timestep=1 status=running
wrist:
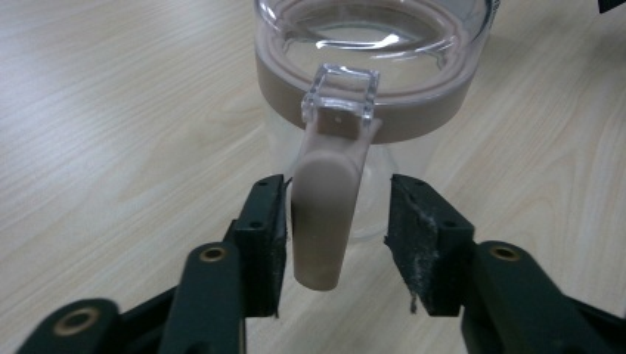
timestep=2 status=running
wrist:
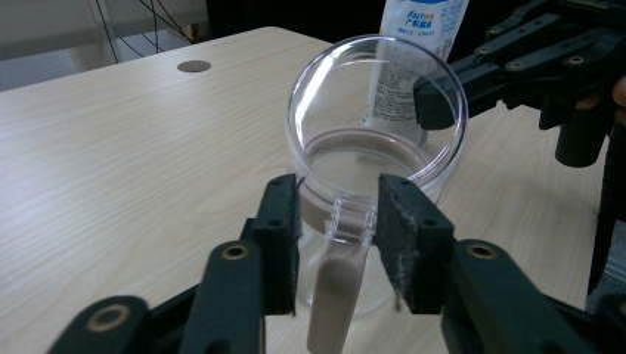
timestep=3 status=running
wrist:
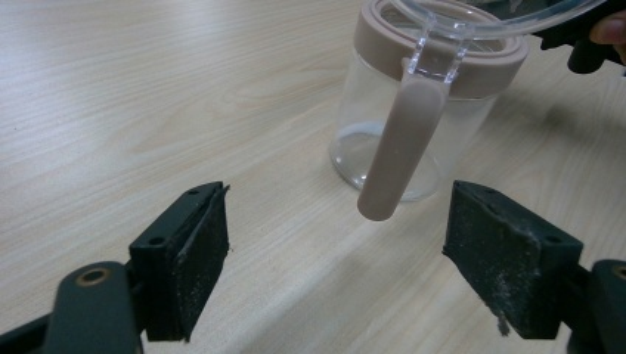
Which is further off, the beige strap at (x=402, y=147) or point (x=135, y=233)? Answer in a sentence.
Point (x=135, y=233) is the more distant one.
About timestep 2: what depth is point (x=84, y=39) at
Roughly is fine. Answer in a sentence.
Its depth is about 43 inches.
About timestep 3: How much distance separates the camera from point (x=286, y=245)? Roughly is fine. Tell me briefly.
Approximately 7 inches.
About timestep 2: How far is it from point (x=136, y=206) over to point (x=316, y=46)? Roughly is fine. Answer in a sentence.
My estimate is 17 inches.
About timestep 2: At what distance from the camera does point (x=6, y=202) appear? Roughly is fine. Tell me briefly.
About 10 inches.
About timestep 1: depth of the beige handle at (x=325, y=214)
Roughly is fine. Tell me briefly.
About 3 inches from the camera.
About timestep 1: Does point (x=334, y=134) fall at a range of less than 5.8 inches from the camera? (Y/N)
Y.
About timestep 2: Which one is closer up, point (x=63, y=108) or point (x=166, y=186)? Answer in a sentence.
That would be point (x=166, y=186).
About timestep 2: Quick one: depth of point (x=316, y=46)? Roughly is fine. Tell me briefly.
Roughly 23 inches from the viewpoint.
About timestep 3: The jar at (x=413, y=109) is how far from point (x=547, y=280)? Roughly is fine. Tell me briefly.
Around 3 inches, point to point.
